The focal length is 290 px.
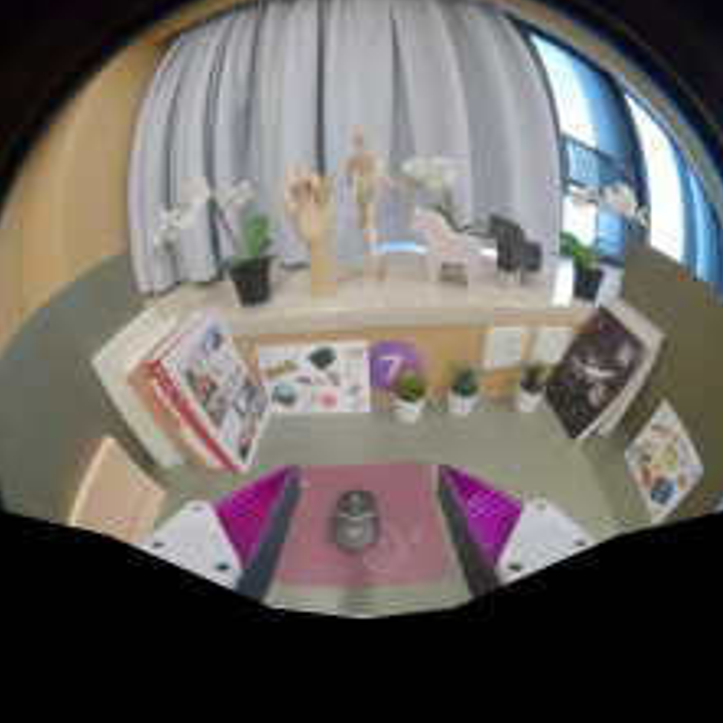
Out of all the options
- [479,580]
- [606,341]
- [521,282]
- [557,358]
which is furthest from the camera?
[521,282]

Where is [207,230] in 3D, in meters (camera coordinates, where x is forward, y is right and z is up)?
(0.628, -0.413, 0.349)

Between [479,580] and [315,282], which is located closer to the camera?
[479,580]

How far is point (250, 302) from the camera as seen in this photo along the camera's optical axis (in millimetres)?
530

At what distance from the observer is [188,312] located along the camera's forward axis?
56.4 cm

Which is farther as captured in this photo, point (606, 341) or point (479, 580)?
point (606, 341)

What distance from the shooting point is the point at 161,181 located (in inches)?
22.59

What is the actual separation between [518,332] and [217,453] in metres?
0.588

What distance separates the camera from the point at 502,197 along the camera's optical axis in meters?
0.674

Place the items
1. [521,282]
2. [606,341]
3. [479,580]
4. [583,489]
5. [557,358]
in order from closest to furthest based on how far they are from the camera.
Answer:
[479,580], [583,489], [606,341], [557,358], [521,282]

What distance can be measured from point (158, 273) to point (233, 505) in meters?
0.902

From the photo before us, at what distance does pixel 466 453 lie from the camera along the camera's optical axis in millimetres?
463

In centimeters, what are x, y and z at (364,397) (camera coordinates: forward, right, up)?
(55.8, 0.6, -7.0)

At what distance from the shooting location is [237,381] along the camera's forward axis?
0.494 m

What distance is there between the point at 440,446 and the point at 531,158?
35.55 inches

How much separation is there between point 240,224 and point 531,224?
89.6cm

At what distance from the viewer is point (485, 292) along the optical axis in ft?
1.677

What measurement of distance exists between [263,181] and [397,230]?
0.446 m

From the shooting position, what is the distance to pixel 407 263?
0.702 m

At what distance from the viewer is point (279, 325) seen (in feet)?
1.627

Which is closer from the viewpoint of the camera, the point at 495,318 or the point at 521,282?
the point at 495,318

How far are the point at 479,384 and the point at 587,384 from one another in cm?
24.1

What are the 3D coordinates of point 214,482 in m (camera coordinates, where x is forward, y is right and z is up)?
(0.436, -0.267, -0.220)
